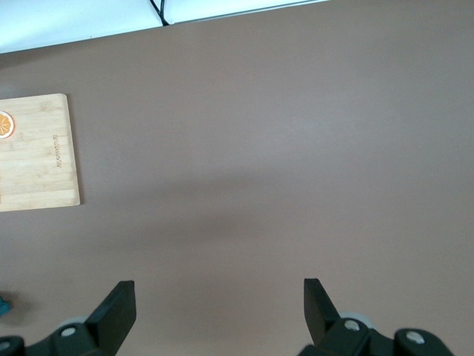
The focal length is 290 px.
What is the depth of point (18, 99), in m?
0.605
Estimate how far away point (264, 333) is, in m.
0.623
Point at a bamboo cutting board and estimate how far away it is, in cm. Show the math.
Location: (38, 174)
Endpoints: (30, 97), (40, 208)
Size in pixels = √((40 - 30)² + (208 - 97)²) = 111 px
True size ≈ 23.8 cm
Distance = focal length · true size / size in pixels = 290 · 23.8 / 111 = 62.2 cm
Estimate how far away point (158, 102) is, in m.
0.599
